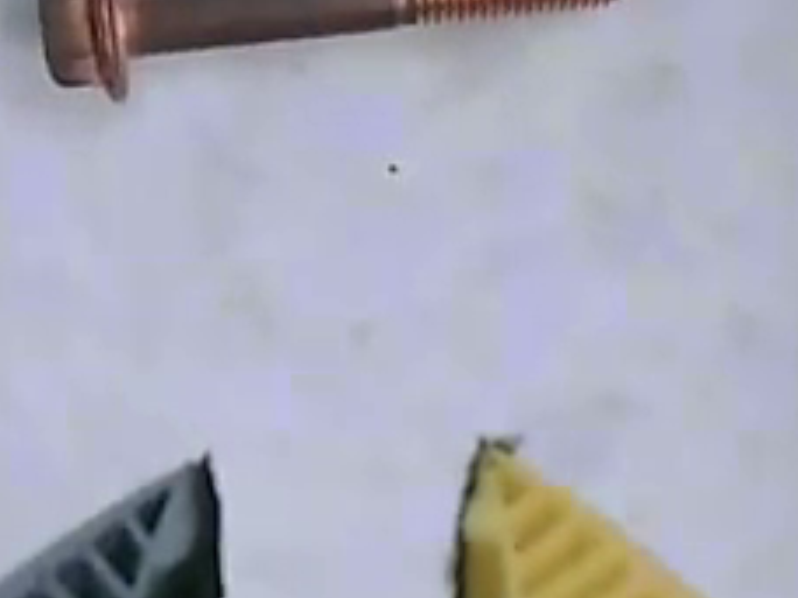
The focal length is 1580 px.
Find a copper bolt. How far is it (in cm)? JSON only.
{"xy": [320, 1], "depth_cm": 21.6}
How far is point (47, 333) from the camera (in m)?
0.241
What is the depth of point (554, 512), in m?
0.123
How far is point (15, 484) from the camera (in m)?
0.248
